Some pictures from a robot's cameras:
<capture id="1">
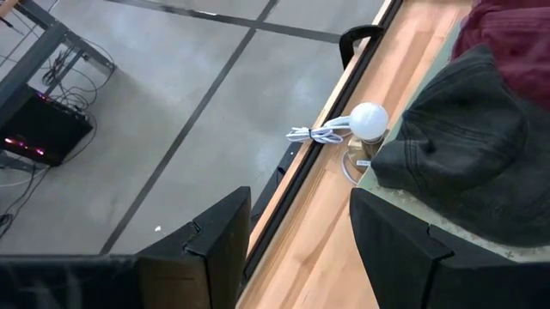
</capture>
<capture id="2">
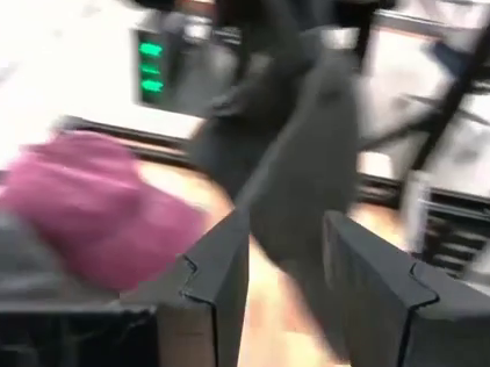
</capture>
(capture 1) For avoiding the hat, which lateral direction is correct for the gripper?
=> left
